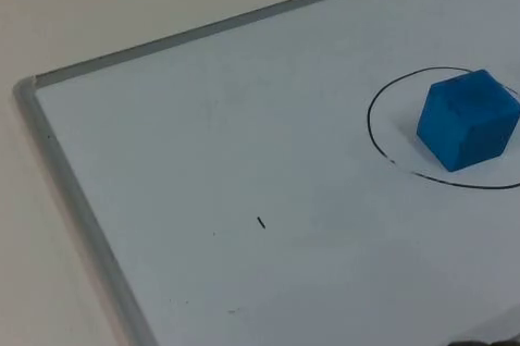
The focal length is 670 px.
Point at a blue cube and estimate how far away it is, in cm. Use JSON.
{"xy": [469, 118], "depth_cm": 48.2}
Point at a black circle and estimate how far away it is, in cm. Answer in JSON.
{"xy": [421, 175], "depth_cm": 51.5}
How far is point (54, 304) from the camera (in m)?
0.444
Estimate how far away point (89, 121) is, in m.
0.563
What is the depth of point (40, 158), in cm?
53.5
